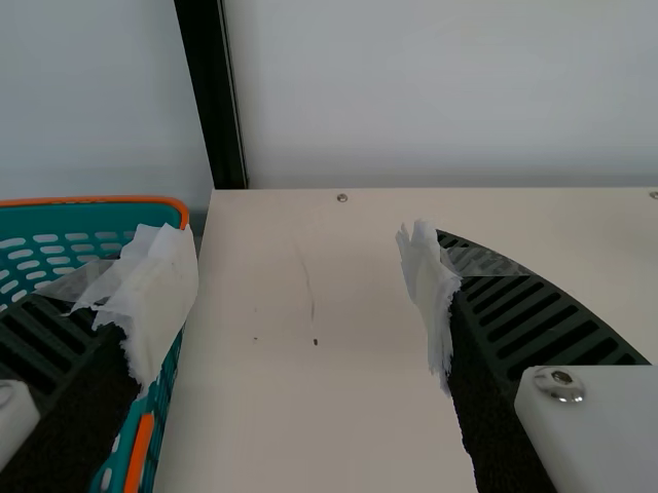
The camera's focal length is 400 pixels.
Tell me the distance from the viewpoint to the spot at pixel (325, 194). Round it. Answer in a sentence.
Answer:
The image puts the spot at pixel (325, 194) at a depth of 54 centimetres.
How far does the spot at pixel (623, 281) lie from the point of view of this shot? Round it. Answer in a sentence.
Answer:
Seen from the camera, the spot at pixel (623, 281) lies at a depth of 46 centimetres.
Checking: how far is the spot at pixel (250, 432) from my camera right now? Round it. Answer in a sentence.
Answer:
Measured from the camera, the spot at pixel (250, 432) is 34 centimetres away.
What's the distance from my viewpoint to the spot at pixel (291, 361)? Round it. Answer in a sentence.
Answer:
The spot at pixel (291, 361) sits 38 centimetres from the camera.
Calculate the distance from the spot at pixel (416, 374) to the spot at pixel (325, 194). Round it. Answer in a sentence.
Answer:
The spot at pixel (416, 374) and the spot at pixel (325, 194) are 26 centimetres apart.
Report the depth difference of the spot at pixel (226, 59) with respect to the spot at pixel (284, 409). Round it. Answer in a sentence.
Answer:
The spot at pixel (226, 59) is farther from the camera than the spot at pixel (284, 409) by 7 centimetres.
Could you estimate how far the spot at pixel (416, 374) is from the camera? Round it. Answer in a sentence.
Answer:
Looking through the camera, the spot at pixel (416, 374) is about 38 centimetres away.
